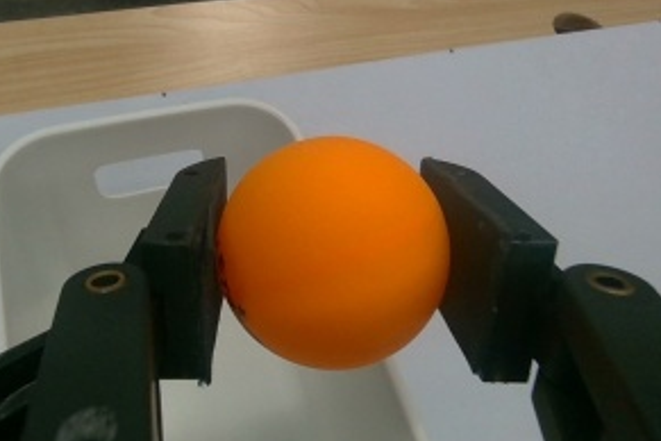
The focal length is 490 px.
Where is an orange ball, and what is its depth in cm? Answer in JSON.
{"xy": [335, 239], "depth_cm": 7.9}
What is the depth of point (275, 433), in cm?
20.4
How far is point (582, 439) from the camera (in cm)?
6.5
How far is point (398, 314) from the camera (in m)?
0.081
